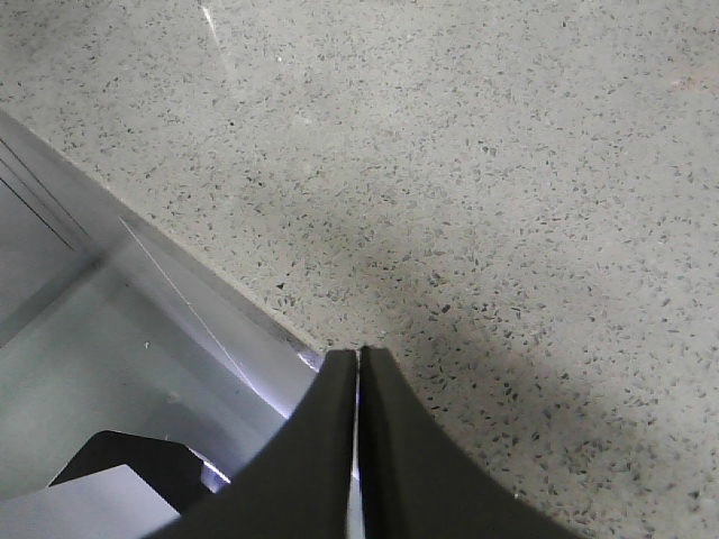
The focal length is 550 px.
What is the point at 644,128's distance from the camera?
0.252 meters

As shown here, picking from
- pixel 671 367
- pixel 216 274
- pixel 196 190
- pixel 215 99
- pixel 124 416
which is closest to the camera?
pixel 671 367

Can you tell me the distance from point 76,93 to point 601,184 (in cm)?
25.2

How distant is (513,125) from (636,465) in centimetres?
15.0

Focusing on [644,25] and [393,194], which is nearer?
[393,194]

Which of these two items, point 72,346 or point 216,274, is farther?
point 72,346

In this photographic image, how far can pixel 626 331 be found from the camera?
20.6 cm

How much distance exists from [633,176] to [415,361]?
127 mm

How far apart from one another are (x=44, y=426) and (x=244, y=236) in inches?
38.69

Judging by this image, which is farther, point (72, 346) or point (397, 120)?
point (72, 346)

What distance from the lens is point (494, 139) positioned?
0.254 meters

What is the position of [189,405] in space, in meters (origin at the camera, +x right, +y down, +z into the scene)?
(-0.302, 0.271, 1.008)

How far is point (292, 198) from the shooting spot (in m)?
0.242

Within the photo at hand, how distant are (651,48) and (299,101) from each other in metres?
0.176

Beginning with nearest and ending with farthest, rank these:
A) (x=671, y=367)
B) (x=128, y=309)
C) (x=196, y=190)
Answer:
(x=671, y=367)
(x=196, y=190)
(x=128, y=309)

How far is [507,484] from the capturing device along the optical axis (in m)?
0.183

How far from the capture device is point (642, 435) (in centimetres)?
18.9

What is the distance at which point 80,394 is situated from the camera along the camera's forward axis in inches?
40.66

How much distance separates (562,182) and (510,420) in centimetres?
10.7

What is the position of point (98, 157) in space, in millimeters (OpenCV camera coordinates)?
(-119, -46, 257)

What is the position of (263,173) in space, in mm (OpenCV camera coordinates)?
(-42, -37, 249)

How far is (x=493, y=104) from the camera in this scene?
0.264 meters

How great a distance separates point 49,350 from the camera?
1075 mm
